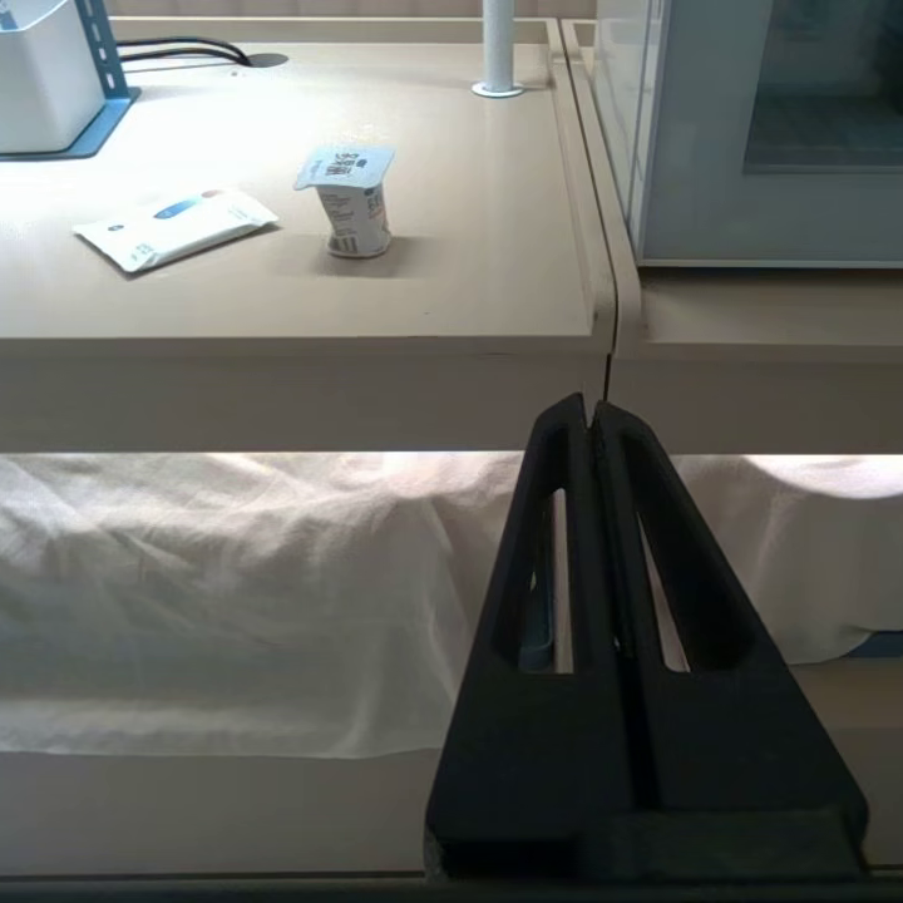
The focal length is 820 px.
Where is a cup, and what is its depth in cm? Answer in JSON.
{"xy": [350, 200], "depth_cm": 55.9}
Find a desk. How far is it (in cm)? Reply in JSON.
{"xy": [153, 312], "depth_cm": 53.1}
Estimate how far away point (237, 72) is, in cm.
92.8
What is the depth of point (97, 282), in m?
0.562
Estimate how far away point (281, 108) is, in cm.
83.4
